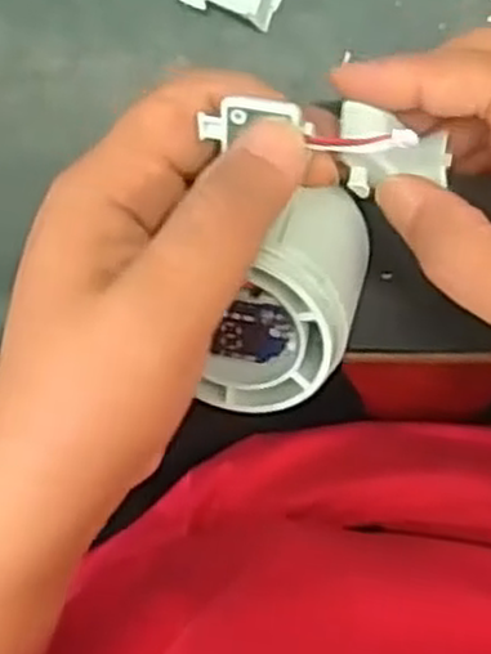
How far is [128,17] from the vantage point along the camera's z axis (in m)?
0.313

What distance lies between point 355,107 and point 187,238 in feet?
0.229

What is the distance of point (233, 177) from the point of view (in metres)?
0.225

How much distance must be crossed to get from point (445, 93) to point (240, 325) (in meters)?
0.081

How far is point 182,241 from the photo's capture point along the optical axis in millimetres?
222

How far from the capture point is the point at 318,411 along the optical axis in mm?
490

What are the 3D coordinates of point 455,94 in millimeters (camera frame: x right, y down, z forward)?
(54, -60, 242)

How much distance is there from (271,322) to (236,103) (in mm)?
57

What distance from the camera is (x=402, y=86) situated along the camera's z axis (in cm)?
24.7

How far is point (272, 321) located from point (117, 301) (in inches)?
1.79

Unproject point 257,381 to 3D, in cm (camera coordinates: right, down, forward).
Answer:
(0.3, 1.5, 26.4)

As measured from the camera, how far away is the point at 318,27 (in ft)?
1.030

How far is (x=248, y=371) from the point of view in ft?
0.868

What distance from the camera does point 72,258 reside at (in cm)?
23.5

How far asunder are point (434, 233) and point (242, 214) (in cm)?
5.6

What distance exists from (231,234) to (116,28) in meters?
0.125

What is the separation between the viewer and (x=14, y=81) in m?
0.321

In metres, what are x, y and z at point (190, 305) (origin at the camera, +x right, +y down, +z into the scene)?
(-0.013, -0.005, 0.224)
